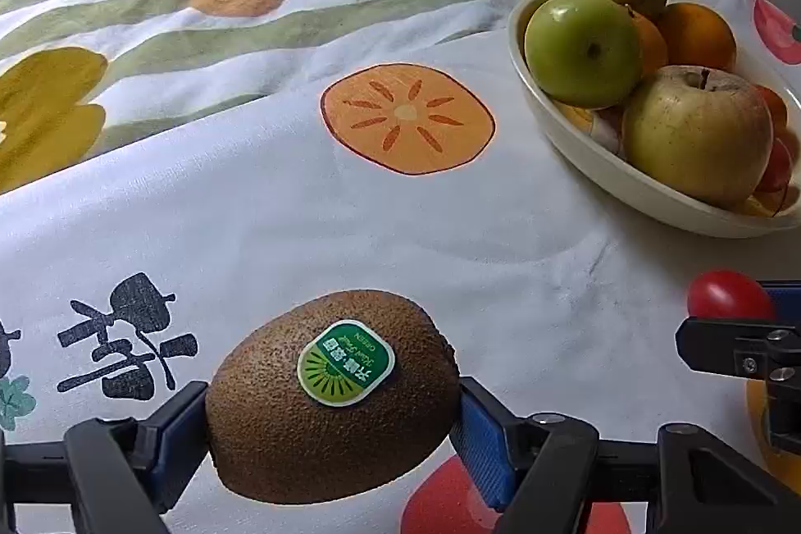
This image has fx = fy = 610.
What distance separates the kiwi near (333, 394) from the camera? 123 millimetres
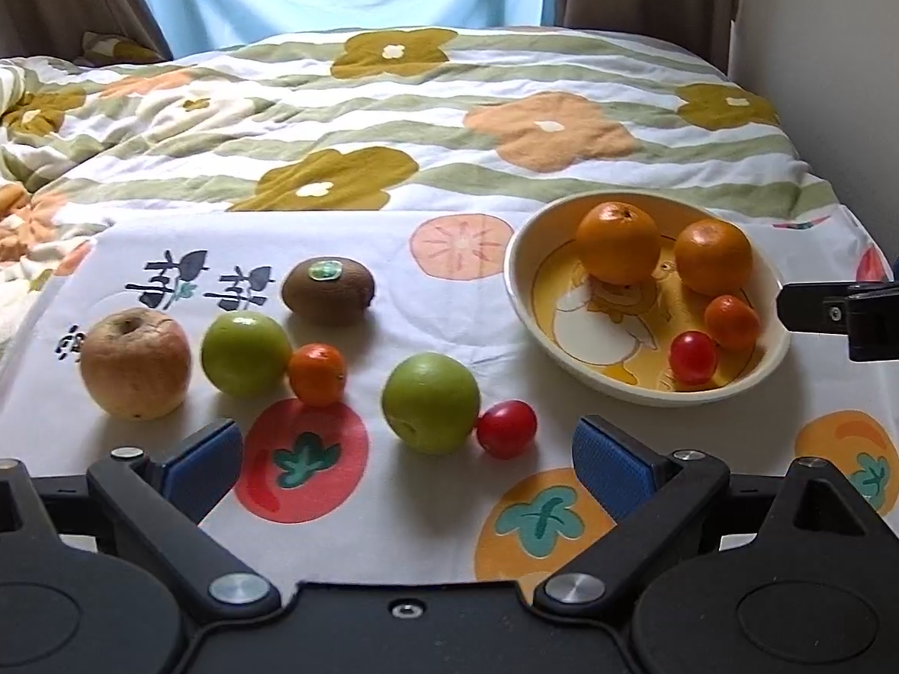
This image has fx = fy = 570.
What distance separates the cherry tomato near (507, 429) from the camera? 289 millimetres
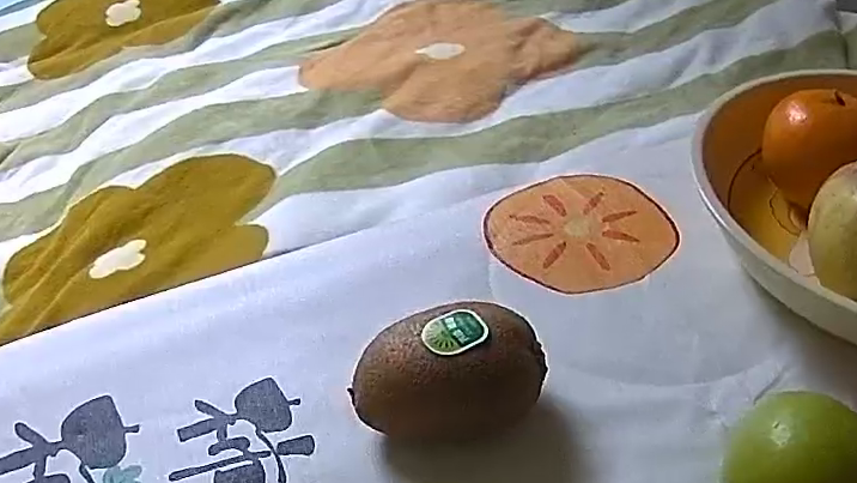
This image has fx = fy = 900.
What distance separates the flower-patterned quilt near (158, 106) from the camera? 895 millimetres
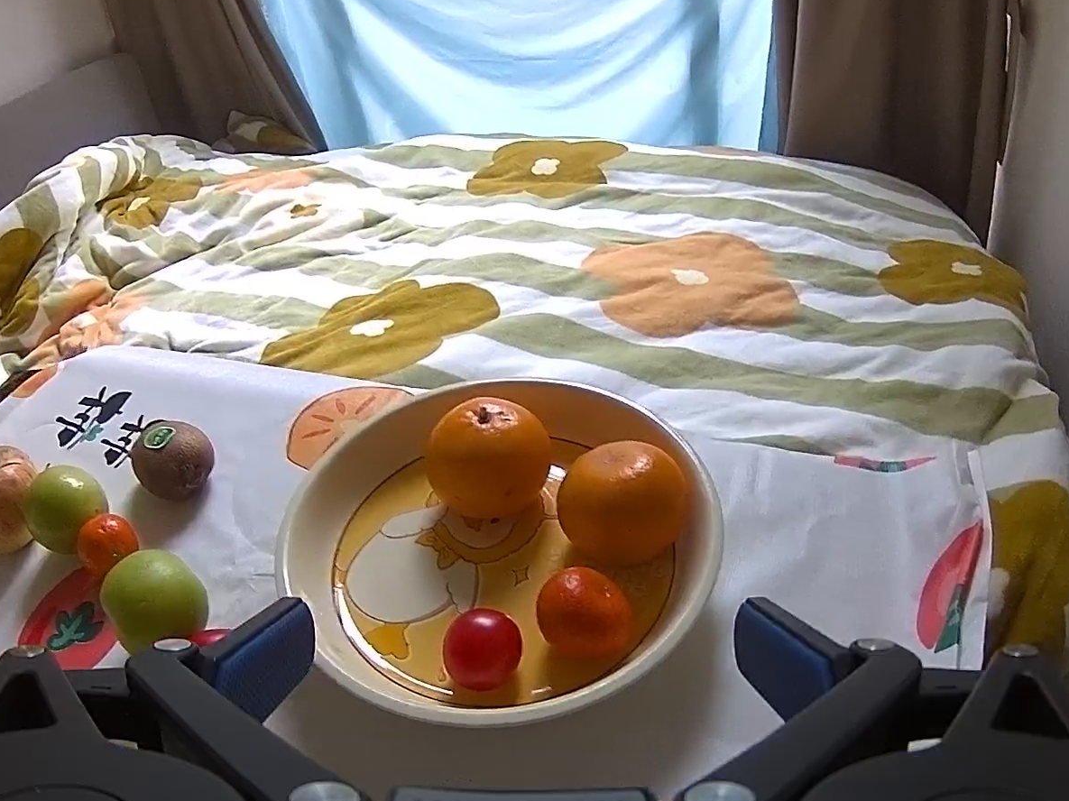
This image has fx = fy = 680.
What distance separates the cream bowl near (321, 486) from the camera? 325 millimetres
